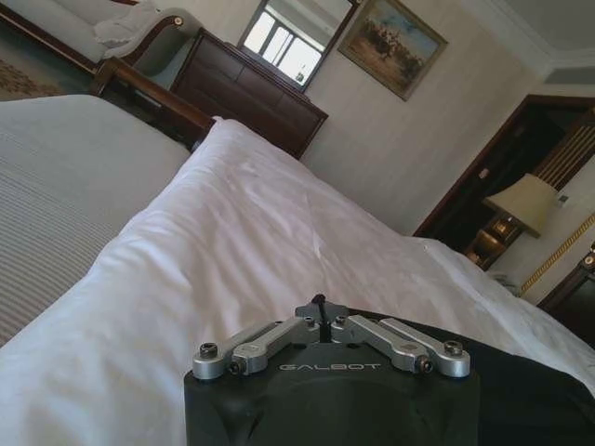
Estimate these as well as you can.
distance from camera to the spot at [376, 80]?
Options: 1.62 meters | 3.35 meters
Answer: 3.35 meters
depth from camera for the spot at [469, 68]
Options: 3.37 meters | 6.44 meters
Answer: 3.37 meters
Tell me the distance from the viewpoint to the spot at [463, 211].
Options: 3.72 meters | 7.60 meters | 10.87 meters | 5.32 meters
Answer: 3.72 meters
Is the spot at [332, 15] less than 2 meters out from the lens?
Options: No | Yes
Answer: No
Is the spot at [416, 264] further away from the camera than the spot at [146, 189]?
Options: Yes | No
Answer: Yes
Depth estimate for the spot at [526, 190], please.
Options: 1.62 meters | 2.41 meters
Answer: 2.41 meters
